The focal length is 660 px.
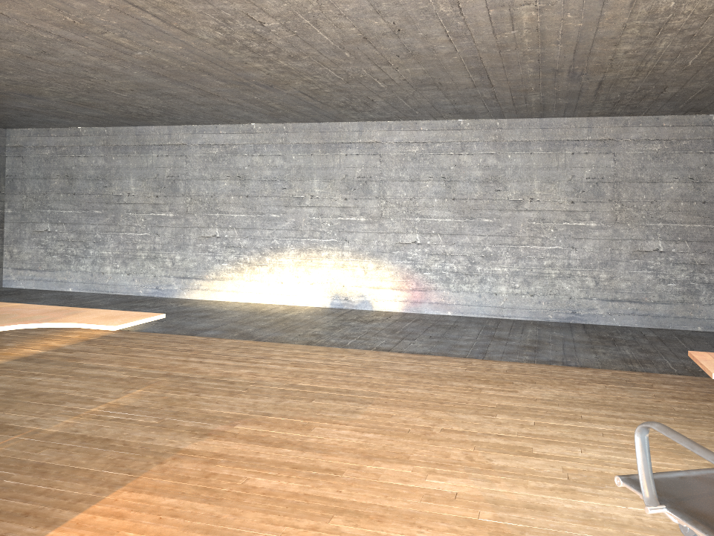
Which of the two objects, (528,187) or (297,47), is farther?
(528,187)

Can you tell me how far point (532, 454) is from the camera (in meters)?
3.49

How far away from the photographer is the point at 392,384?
483 centimetres

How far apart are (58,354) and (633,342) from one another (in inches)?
224

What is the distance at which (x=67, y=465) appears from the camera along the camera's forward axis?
3.20m

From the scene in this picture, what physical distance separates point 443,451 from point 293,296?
19.9 ft

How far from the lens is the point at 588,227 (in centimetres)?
823

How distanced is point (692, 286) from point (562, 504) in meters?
6.02

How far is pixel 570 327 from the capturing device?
26.3 feet

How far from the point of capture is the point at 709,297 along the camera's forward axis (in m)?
7.92

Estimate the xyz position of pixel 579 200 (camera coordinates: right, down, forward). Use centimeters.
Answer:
(281, -85, 823)

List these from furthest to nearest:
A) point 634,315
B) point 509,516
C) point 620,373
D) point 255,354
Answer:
point 634,315, point 255,354, point 620,373, point 509,516

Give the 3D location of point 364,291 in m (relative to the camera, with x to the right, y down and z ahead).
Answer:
(0.10, 0.31, 9.10)

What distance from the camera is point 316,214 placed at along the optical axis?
30.2ft

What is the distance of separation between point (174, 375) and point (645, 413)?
3.27 m

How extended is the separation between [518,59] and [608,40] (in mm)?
779

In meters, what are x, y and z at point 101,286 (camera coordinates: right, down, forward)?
(-3.98, 0.28, 10.27)

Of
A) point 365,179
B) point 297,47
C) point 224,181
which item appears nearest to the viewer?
point 297,47

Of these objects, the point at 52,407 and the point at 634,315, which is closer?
the point at 52,407

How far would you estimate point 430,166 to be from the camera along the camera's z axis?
343 inches

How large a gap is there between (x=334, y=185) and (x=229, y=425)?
567 cm

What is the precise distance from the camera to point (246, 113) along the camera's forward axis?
8385mm

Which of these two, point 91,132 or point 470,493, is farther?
point 91,132
